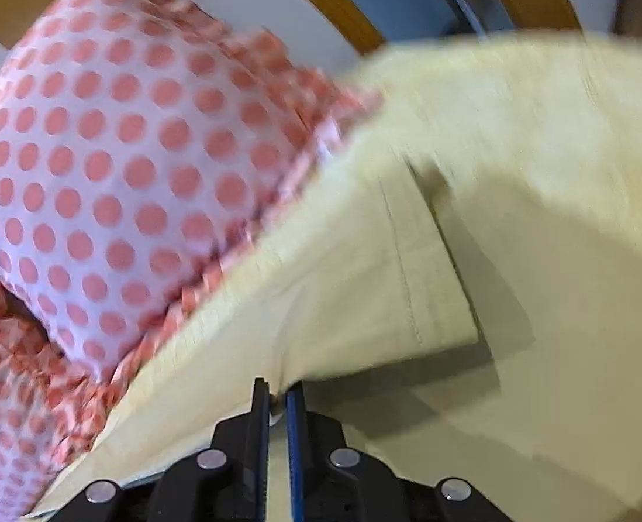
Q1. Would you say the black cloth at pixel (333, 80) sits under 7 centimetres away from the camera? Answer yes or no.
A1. The camera can't see the black cloth from here.

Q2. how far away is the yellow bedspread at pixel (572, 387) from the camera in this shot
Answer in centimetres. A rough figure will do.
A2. 10 centimetres

